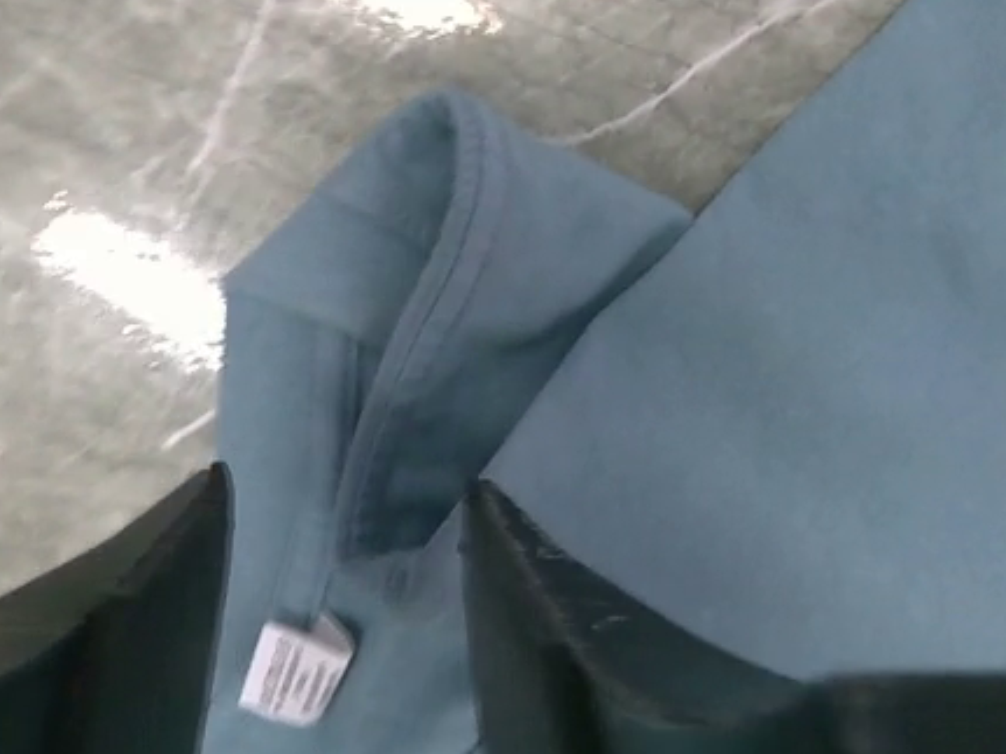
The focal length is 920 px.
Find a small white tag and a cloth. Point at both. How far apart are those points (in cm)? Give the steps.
Small white tag: pixel (299, 666), depth ≈ 20.8 cm
Cloth: pixel (822, 416), depth ≈ 18.8 cm
Difference across the image ≈ 12.4 cm
Depth difference = 20.8 − 18.8 = 2.0 cm
Straight-line distance = √(difference across the image² + depth difference²) = √(12.4² + 2.0²) = 12.6 cm
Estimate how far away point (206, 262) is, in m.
0.187
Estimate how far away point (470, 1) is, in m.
0.170
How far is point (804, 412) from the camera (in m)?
0.188
